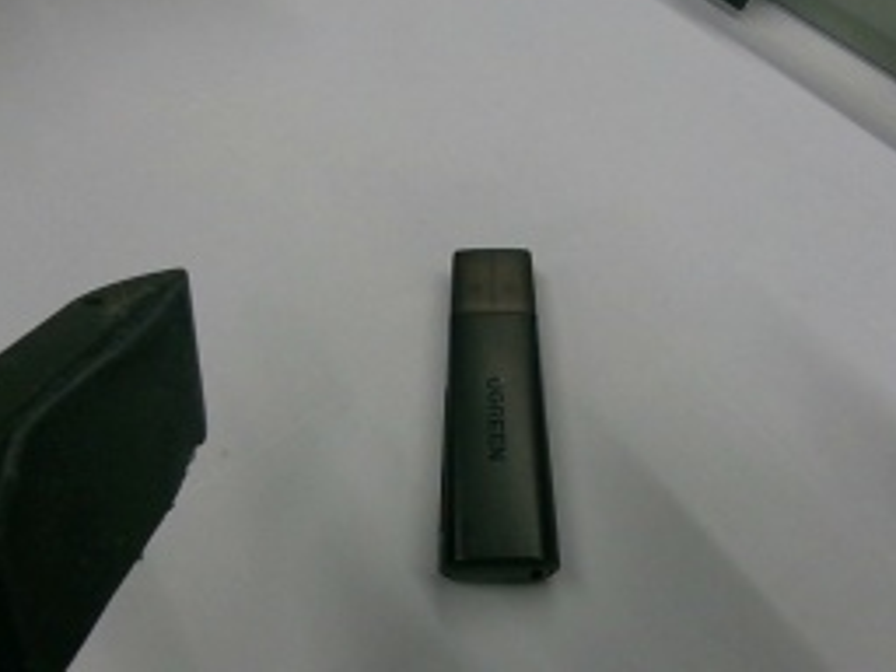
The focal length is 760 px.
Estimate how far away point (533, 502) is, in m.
0.120
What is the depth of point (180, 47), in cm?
20.4
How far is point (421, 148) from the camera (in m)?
0.180
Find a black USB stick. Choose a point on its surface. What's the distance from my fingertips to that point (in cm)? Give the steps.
Where the fingertips would meet: at (555, 295), depth ~ 11.2 cm
Black USB stick: at (498, 533), depth ~ 11.7 cm
Forward = object depth - fingertip depth = 11.7 - 11.2 = 0.5 cm
Right of the fingertips ~ -0.8 cm
Down from the fingertips ~ 3.7 cm
Total distance = sqrt(forward**2 + right**2 + down**2) = sqrt(0.5**2 + (-0.8)**2 + 3.7**2) = 3.8 cm
